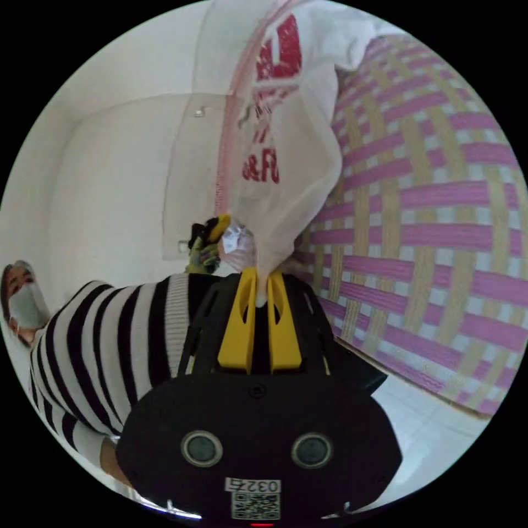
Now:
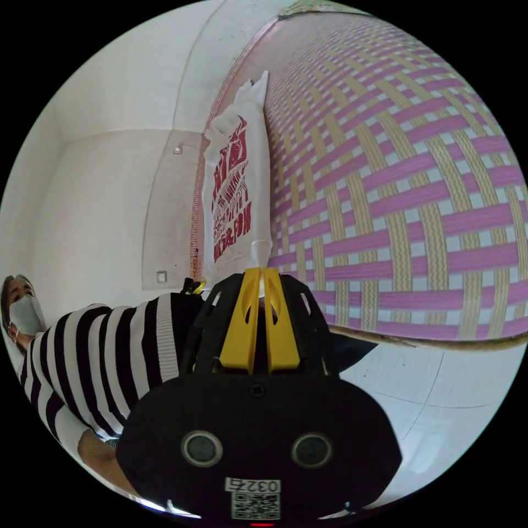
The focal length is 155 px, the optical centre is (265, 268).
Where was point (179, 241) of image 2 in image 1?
[202, 209]
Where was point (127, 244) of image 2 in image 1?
[146, 214]
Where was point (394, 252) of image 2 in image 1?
moved
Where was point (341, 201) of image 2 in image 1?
moved
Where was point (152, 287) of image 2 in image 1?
[173, 258]
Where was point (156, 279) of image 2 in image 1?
[177, 249]
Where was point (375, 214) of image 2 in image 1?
moved
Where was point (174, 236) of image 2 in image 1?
[197, 204]
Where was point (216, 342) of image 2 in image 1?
on the gripper
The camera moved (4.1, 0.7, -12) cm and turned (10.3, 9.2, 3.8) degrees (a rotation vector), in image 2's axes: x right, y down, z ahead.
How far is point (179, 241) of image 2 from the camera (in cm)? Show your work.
In image 1: (202, 209)
Lens distortion: too large to triangulate
Depth ≈ 121.7 cm
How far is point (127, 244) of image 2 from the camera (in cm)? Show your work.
In image 1: (146, 214)
Lens distortion: too large to triangulate
Depth ≈ 99.6 cm
